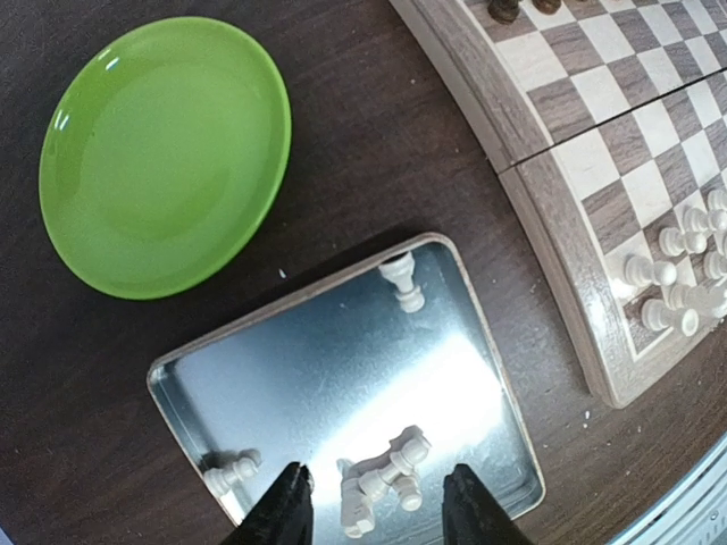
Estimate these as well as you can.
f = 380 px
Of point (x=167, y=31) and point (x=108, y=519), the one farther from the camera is point (x=108, y=519).
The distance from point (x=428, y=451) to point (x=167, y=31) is 266 millimetres.
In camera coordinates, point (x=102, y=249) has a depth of 164 millimetres.
